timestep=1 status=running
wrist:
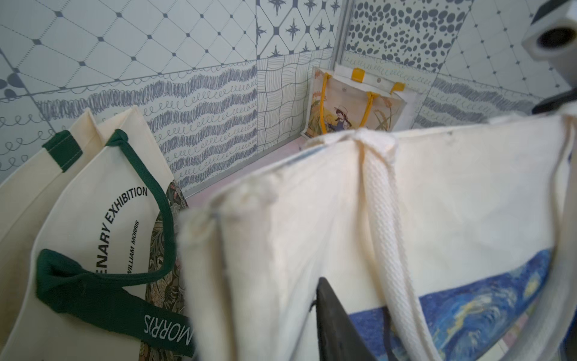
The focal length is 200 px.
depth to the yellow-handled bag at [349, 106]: 0.583 meters
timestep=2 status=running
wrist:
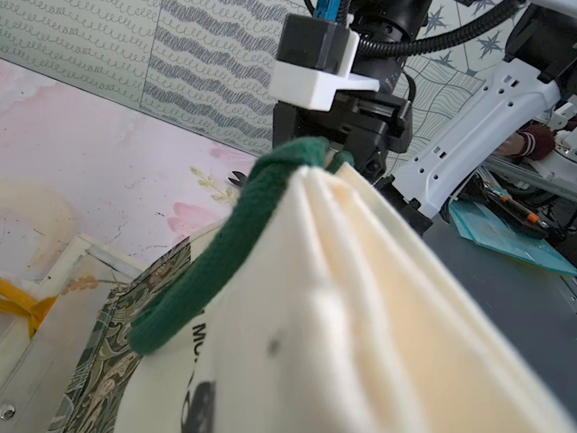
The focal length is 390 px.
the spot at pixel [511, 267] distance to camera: 0.880 meters
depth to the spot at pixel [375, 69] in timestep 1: 0.710 meters
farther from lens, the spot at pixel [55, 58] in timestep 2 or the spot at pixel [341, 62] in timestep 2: the spot at pixel [55, 58] in timestep 2
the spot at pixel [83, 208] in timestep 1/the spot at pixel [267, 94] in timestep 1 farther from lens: the spot at pixel [267, 94] in timestep 1
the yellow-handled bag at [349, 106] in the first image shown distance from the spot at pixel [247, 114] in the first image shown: 0.293 meters
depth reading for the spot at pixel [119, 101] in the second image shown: 0.785 meters
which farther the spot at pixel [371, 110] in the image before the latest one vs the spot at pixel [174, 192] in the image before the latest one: the spot at pixel [371, 110] in the image before the latest one
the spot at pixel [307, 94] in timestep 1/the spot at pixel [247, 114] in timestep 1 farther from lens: the spot at pixel [307, 94] in timestep 1
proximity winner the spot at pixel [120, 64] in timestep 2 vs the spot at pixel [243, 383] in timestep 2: the spot at pixel [243, 383] in timestep 2
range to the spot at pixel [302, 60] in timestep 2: 0.217 meters
